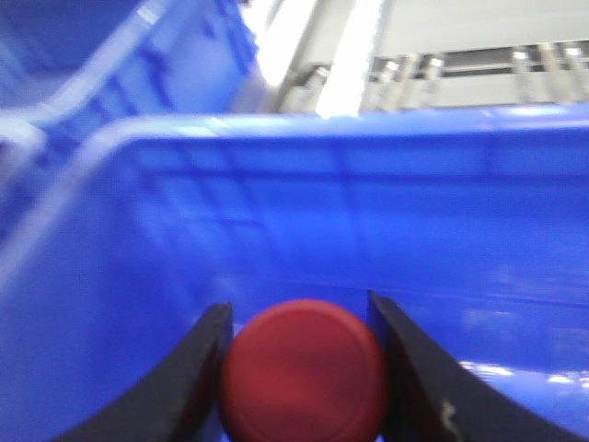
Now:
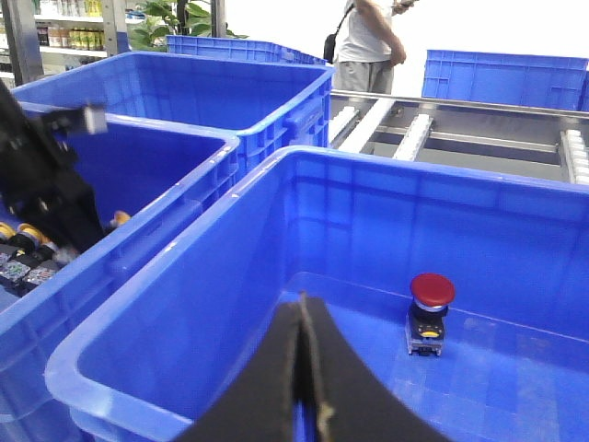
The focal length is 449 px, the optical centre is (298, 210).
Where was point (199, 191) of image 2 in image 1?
out of view
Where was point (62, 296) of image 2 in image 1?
out of view
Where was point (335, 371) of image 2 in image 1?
on the gripper
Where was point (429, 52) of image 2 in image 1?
out of view
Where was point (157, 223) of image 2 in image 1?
out of view
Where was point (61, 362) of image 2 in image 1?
out of view
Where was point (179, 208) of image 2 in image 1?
out of view
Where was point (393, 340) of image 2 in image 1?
hidden
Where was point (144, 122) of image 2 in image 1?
out of view
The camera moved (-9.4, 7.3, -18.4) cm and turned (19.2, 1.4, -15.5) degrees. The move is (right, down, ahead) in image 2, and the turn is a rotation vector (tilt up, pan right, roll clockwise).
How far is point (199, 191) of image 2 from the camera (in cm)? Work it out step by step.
Same point in image 1: out of view, so can't triangulate
Depth by eye ≈ 38.6 cm
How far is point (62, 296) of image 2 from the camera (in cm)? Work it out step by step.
Same point in image 1: out of view, so can't triangulate
Depth by eye ≈ 26.8 cm
